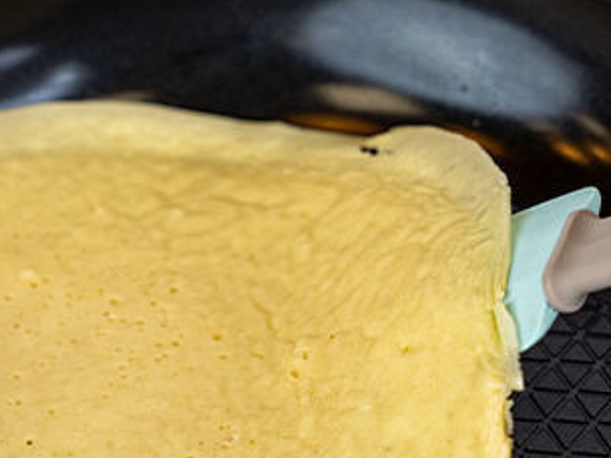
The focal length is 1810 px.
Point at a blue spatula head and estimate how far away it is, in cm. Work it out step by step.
Pixel: (535, 258)
Edges: (517, 346), (561, 195)
Apparent span = √((561 − 517)² + (346 − 195)²) = 157 px
Actual span ≈ 4.6 cm
Depth = focal length × actual span ÷ apparent span = 1810 × 4.6 ÷ 157 = 53.0 cm
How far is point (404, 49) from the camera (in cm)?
63.3
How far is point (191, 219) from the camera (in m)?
0.58
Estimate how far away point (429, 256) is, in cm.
55.7
